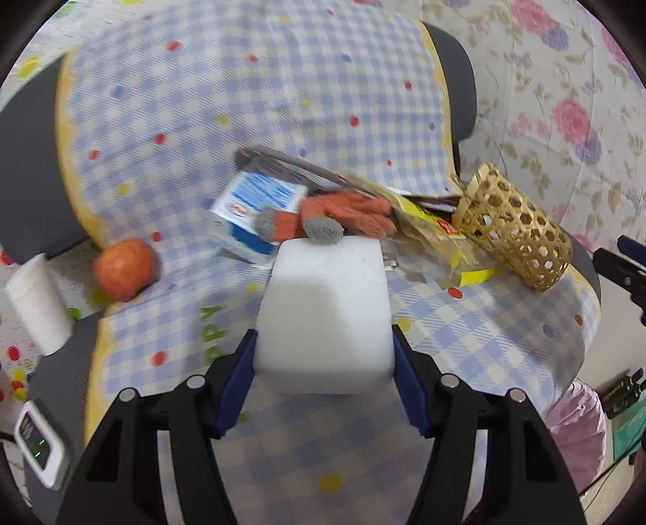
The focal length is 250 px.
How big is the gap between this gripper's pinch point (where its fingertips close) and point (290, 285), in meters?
0.033

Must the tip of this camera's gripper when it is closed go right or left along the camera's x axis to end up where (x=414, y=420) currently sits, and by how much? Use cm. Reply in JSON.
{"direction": "right", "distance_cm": 3.2}

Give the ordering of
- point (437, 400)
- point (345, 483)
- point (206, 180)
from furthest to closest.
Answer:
point (206, 180), point (345, 483), point (437, 400)

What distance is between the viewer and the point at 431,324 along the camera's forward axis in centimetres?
17.1

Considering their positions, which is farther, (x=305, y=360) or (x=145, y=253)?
(x=145, y=253)

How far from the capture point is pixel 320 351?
104 mm

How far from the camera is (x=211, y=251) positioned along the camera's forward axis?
295mm

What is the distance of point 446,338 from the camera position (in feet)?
0.522

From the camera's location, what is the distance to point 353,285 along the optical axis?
0.428 feet

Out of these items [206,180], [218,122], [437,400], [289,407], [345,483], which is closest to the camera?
[437,400]

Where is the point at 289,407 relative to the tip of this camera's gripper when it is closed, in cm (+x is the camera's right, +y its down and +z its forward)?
(-2.0, 4.8, 0.5)

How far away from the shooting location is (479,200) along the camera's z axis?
19.8 centimetres

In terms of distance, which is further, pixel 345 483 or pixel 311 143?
pixel 311 143

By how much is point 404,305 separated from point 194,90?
11.58 inches

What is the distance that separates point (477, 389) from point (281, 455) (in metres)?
0.130

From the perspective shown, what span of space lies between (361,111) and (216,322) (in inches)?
12.58

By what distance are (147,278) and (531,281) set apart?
42.2 centimetres

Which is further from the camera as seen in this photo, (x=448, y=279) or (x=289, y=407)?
(x=448, y=279)

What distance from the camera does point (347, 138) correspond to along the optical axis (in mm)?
307

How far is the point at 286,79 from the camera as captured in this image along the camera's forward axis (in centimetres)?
23.2

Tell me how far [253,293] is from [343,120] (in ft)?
0.829

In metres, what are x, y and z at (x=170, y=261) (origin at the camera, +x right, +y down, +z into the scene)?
(-0.197, -0.015, 0.281)

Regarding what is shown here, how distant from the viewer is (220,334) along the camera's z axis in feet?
0.600

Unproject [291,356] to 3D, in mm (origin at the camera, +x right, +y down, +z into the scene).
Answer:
(-13, 36, 102)

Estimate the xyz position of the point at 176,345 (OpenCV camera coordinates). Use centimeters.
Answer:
(-12.3, 6.1, 17.8)

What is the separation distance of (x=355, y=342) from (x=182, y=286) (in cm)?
20.8

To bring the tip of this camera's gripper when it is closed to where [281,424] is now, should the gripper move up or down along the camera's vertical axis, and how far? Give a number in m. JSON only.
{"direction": "down", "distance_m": 0.056}
